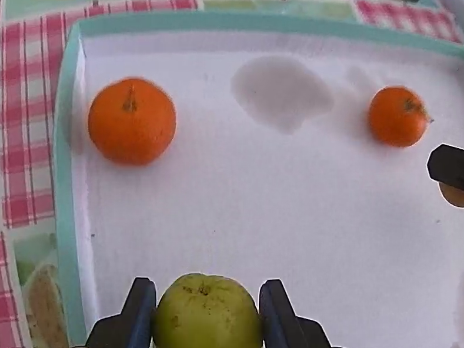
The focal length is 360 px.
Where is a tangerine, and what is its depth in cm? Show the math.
Position in the image: (133, 120)
Opposite edges: (87, 121), (175, 121)
Apparent span = 175 - 87 = 88 px
True span ~ 3.8 cm
Distance = focal length * true span / apparent span = 360 * 3.8 / 88 = 15.5 cm
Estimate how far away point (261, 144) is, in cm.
18.3
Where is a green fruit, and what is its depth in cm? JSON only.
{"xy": [208, 327], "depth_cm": 9.6}
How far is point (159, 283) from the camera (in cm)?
15.6
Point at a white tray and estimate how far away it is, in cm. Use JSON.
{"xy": [410, 281], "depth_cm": 17.6}
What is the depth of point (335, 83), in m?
0.204
